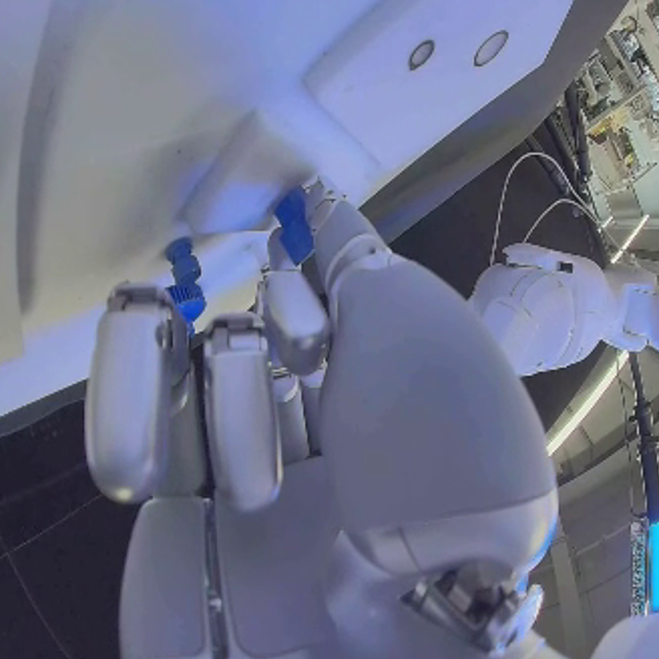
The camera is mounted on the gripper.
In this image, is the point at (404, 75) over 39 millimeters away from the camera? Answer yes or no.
yes

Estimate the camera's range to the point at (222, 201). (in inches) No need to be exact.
approx. 4 inches

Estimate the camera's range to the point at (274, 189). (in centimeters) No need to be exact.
approx. 12 centimeters

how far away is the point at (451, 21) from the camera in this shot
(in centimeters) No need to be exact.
approx. 7 centimeters

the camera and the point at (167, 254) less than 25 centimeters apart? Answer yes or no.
yes

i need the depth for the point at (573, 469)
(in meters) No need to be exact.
approx. 2.12 meters

